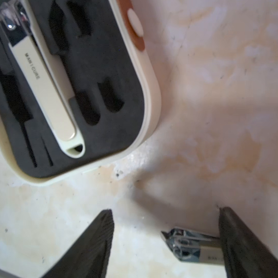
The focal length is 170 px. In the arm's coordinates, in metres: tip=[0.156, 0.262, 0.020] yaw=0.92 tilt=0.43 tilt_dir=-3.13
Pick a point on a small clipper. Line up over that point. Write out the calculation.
Small clipper: pixel (191, 246)
Going straight down, the gripper lands at: (169, 210)
Gap right in the picture ≈ 0.015 m
Gap up in the picture ≈ -0.013 m
Picture right, in the arm's axes = (cos(yaw), sin(yaw)) = (cos(0.92), sin(0.92)) = (0.606, 0.796)
Picture up, in the arm's axes = (-sin(yaw), cos(yaw)) = (-0.796, 0.606)
Move = gap right × picture right + gap up × picture up = 0.015 × (0.606, 0.796) + (-0.013) × (-0.796, 0.606) = (0.019, 0.004) m
Goal = tip + move = (0.156, 0.262) + (0.019, 0.004) = (0.175, 0.266) m
Length of the move = √(0.019² + 0.004²) = 0.019 m
Lined up before the move (within 0.02 m)? 0.019 < 0.02, so yes
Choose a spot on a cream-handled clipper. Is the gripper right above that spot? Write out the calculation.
Cream-handled clipper: pixel (41, 81)
Going straight down, the gripper lands at: (169, 210)
Gap right in the picture ≈ -0.069 m
Gap up in the picture ≈ 0.073 m
Picture right, in the arm's axes = (cos(yaw), sin(yaw)) = (cos(0.92), sin(0.92)) = (0.606, 0.796)
Picture up, in the arm's axes = (-sin(yaw), cos(yaw)) = (-0.796, 0.606)
Move = gap right × picture right + gap up × picture up = -0.069 × (0.606, 0.796) + 0.073 × (-0.796, 0.606) = (-0.100, -0.011) m
Goal = tip + move = (0.156, 0.262) + (-0.100, -0.011) = (0.056, 0.251) m
Length of the move = √((-0.100)² + (-0.011)²) = 0.101 m
Lined up (within 0.02 m)? 0.101 ≥ 0.02, so no
